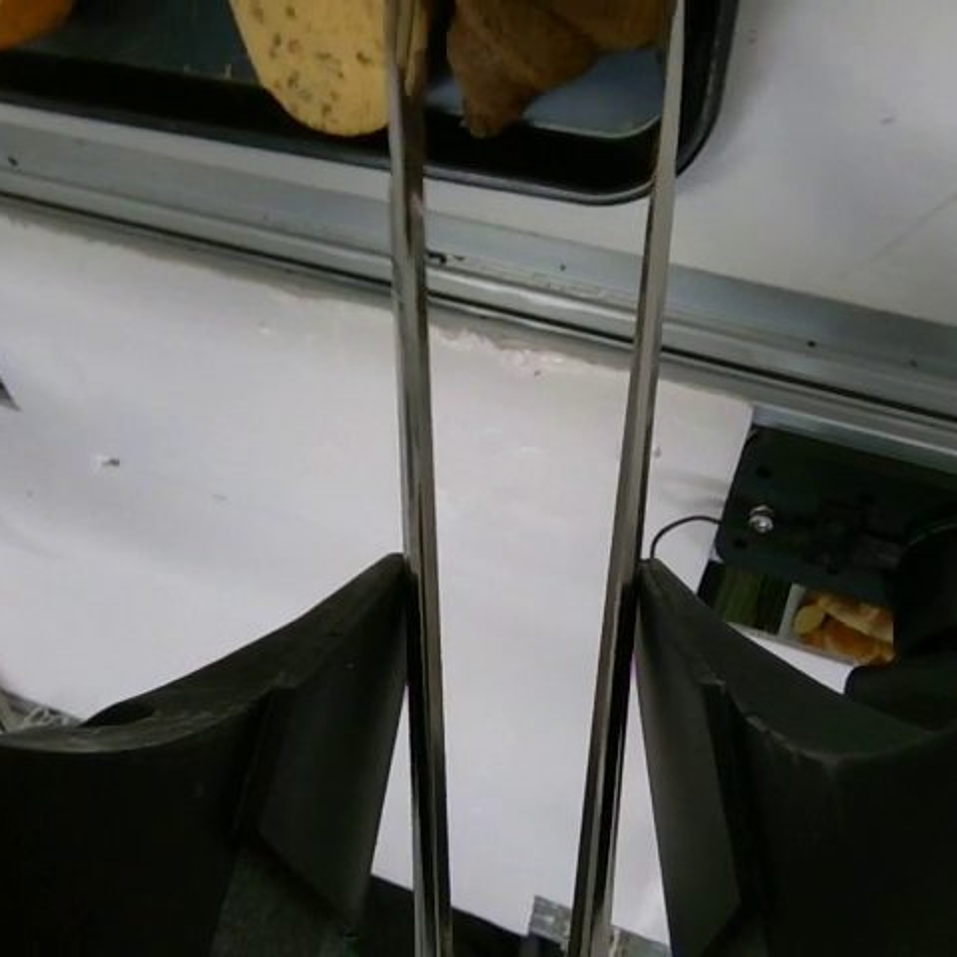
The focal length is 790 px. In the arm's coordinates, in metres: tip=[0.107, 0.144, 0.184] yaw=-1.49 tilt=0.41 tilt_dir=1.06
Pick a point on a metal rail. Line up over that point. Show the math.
Metal rail: pixel (854, 329)
Going straight down, the gripper lands at: (701, 252)
Offset right in the image ≈ 0.057 m
Offset up in the image ≈ -0.024 m
Image right, in the arm's axes = (cos(yaw), sin(yaw)) = (cos(-1.49), sin(-1.49)) = (0.081, -0.997)
Image up, in the arm's axes = (-sin(yaw), cos(yaw)) = (0.997, 0.081)
Move = offset right × image right + offset up × image up = 0.057 × (0.081, -0.997) + (-0.024) × (0.997, 0.081) = (-0.019, -0.059) m
Target = tip + move = (0.107, 0.144) + (-0.019, -0.059) = (0.088, 0.085) m
Length of the move = √((-0.019)² + (-0.059)²) = 0.062 m
Lined up before moving (within 0.02 m)? 0.062 ≥ 0.02, so no
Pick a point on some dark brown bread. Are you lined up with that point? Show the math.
Dark brown bread: pixel (517, 48)
Going straight down, the gripper lands at: (701, 252)
Offset right in the image ≈ -0.054 m
Offset up in the image ≈ 0.068 m
Image right, in the arm's axes = (cos(yaw), sin(yaw)) = (cos(-1.49), sin(-1.49)) = (0.081, -0.997)
Image up, in the arm's axes = (-sin(yaw), cos(yaw)) = (0.997, 0.081)
Move = offset right × image right + offset up × image up = -0.054 × (0.081, -0.997) + 0.068 × (0.997, 0.081) = (0.063, 0.059) m
Target = tip + move = (0.107, 0.144) + (0.063, 0.059) = (0.170, 0.203) m
Length of the move = √(0.063² + 0.059²) = 0.086 m
Lined up (within 0.02 m)? 0.086 ≥ 0.02, so no
